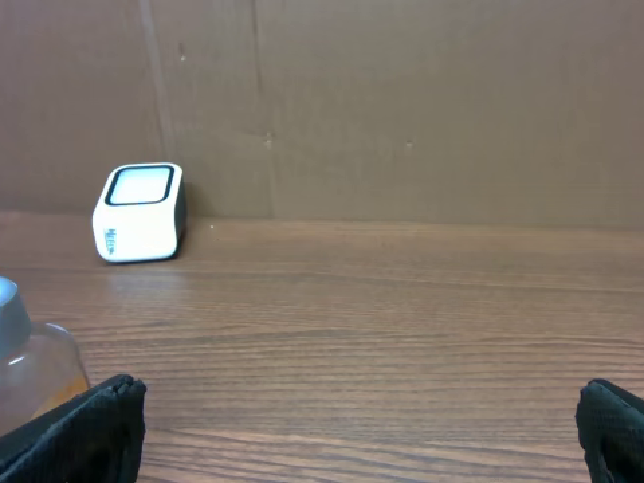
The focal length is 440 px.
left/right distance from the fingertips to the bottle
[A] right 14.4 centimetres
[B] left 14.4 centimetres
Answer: B
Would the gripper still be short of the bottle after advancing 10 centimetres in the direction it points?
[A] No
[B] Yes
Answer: A
